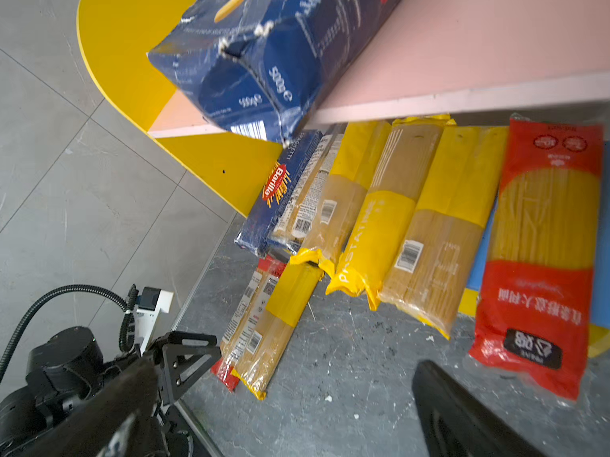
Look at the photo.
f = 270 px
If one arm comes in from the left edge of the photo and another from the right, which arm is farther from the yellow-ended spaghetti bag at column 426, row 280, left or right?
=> Left.
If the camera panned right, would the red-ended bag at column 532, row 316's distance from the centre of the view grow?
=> No.
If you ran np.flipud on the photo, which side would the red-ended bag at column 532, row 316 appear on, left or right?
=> Right.
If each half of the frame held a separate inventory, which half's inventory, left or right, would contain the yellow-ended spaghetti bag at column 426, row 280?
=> Right.
